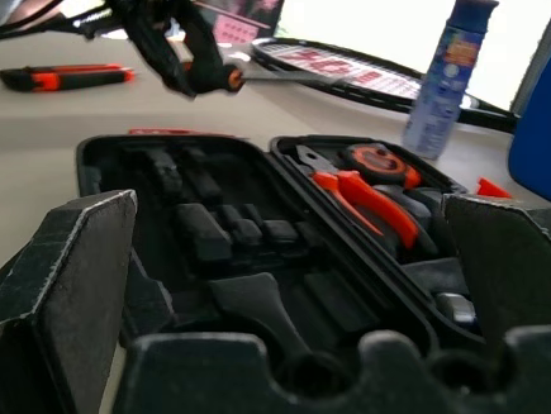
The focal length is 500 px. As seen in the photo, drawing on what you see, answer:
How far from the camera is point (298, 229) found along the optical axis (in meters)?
0.311

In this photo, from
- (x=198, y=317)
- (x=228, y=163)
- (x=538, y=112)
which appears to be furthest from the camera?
(x=538, y=112)

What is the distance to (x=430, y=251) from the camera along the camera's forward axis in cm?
32.2

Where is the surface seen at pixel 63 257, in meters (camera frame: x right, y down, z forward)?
(-0.028, 0.007, 0.065)

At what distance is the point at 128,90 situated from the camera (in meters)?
0.539

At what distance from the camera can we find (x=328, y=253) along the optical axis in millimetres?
298

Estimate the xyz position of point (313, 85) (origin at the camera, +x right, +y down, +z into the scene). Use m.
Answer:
(0.046, -0.149, 0.607)

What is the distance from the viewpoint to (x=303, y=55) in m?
0.745

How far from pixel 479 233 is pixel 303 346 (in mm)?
151

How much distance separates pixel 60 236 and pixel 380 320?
214 millimetres

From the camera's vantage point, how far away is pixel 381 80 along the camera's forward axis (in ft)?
2.268

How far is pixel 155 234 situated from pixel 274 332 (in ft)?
0.340

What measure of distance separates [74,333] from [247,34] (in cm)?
97.0

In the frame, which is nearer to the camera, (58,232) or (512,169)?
(58,232)

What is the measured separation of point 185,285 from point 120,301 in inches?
6.76

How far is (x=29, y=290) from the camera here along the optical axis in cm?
6.0

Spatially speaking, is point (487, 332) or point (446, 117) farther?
point (446, 117)

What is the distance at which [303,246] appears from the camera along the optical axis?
0.300 meters

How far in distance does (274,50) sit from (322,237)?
0.523 meters

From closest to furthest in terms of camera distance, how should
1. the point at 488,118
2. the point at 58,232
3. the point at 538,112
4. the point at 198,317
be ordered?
the point at 58,232 → the point at 198,317 → the point at 538,112 → the point at 488,118

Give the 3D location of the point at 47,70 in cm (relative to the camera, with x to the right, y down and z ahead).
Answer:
(-22.3, -13.4, 47.6)

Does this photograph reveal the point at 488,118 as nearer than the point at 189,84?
No

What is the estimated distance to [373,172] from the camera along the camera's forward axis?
1.308 feet
